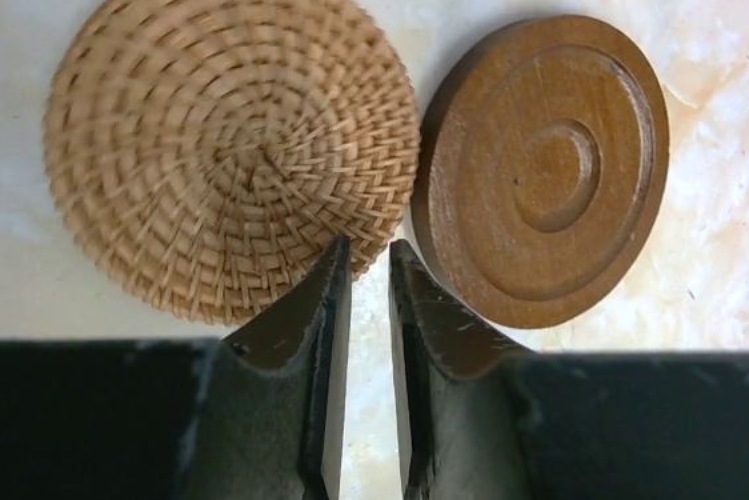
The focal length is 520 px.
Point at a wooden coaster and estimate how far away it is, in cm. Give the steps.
Pixel: (545, 146)
Edges: (519, 327), (564, 16)
Apparent size = sqrt((564 - 519)^2 + (327 - 16)^2) = 314 px
Actual size ≈ 10.8 cm
Depth = focal length * actual size / apparent size = 520 * 10.8 / 314 = 17.9 cm
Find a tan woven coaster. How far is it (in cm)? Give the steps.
Pixel: (232, 122)
Edges: (57, 201), (401, 63)
Apparent size = sqrt((401 - 57)^2 + (201 - 63)^2) = 371 px
Actual size ≈ 9.4 cm
Depth = focal length * actual size / apparent size = 520 * 9.4 / 371 = 13.2 cm
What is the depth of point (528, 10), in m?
0.173
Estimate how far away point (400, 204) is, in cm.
15.5
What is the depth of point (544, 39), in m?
0.166
